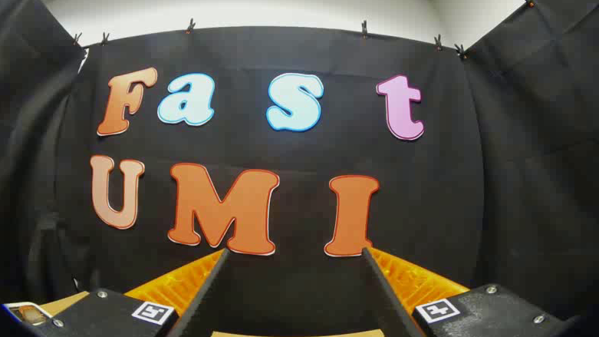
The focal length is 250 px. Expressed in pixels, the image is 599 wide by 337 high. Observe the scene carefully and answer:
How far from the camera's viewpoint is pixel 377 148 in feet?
2.58

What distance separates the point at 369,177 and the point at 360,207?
0.11m

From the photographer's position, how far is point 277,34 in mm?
855

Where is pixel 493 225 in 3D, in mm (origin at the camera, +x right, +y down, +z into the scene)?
(685, 251, 679)

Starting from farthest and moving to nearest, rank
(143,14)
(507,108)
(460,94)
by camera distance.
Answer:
(143,14)
(460,94)
(507,108)

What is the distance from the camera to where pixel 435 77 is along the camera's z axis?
0.84m

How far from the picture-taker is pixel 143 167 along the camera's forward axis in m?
0.76

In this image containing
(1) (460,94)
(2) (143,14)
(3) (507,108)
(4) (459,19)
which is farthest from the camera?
(4) (459,19)

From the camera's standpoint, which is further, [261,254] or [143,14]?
[143,14]

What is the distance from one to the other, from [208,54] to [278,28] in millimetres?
305

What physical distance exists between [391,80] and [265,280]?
0.90 meters

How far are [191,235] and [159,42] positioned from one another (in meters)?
0.93

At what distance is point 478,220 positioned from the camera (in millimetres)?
739

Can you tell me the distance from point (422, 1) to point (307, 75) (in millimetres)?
2123

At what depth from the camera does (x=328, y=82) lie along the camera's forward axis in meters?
0.81

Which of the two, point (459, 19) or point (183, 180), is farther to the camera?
point (459, 19)

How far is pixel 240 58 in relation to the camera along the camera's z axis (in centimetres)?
82.4

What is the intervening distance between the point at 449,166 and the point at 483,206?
237mm

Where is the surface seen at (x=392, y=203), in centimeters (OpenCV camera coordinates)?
(29.3, 13.2, 75.6)

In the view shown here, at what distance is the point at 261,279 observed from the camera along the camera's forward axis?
71.6 cm

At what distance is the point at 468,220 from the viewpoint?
739 mm

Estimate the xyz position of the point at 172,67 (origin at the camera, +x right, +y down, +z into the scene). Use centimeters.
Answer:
(-50.4, -44.5, 82.3)
